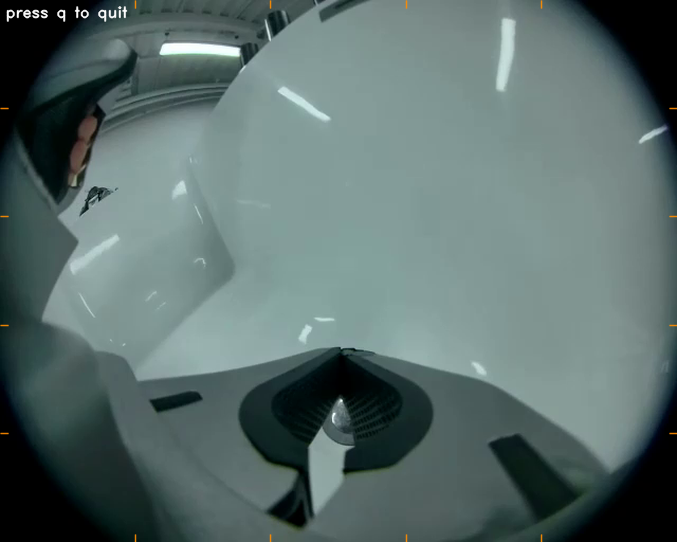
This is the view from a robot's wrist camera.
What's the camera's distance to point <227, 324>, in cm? 39.3 cm
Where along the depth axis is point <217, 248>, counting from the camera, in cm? 40.5 cm
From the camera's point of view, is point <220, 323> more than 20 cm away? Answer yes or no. Yes
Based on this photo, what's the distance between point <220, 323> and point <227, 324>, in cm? 2.7 cm
